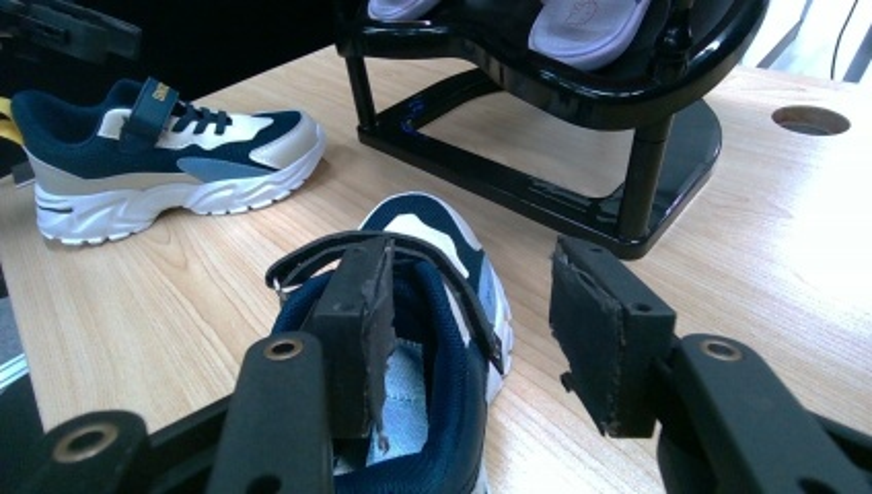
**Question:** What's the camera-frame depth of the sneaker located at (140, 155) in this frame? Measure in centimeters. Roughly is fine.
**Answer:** About 31 cm.

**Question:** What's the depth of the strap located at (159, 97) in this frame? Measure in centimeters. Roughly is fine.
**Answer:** About 31 cm.

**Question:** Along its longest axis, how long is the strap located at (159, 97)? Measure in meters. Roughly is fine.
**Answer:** Maybe 0.05 m.

